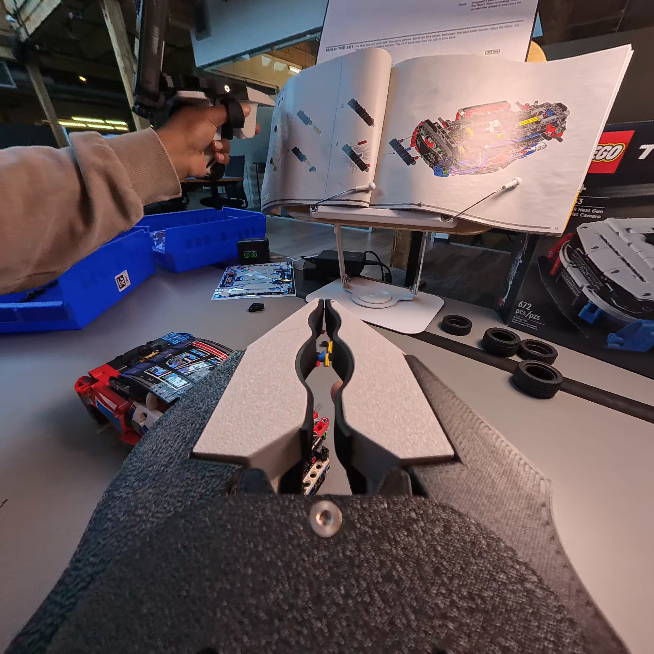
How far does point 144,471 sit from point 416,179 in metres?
0.403

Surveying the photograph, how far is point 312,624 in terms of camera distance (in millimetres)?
39

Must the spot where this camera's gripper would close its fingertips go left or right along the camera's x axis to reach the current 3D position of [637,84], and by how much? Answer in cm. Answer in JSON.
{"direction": "right", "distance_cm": 258.5}

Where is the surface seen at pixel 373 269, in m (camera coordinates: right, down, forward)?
(0.421, -0.520, 2.501)

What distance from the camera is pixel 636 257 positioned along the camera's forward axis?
30.8 cm

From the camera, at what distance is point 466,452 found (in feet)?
0.213

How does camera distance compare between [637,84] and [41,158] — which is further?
[637,84]

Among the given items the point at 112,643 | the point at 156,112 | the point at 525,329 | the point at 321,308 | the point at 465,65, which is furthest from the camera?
the point at 525,329

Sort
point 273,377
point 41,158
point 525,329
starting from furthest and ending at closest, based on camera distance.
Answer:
1. point 525,329
2. point 41,158
3. point 273,377

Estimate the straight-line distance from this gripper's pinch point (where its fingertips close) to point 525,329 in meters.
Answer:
0.405

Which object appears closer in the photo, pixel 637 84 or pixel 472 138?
pixel 472 138

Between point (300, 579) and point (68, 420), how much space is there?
351mm

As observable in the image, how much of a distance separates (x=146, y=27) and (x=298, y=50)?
566.6cm

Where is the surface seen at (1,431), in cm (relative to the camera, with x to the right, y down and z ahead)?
(-31.3, 10.1, 26.4)

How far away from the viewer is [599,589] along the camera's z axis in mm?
167

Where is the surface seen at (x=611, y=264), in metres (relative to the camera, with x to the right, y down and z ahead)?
(0.338, -0.074, 0.325)

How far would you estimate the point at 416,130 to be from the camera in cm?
35.7

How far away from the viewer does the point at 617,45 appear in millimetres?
2290

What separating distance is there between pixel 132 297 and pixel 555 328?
0.717 meters

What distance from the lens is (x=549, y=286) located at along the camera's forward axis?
37.9cm

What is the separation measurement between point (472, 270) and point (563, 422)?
2.780 meters

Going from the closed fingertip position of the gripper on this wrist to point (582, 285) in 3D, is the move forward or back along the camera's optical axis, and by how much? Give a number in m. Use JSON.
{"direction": "forward", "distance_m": 0.199}

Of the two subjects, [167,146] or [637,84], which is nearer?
[167,146]

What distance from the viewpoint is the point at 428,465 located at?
0.063 meters

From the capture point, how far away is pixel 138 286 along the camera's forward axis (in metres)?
0.575

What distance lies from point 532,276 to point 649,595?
34.1 cm

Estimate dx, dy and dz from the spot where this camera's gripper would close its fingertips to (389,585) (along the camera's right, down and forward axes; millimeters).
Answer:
(10, 54, -111)
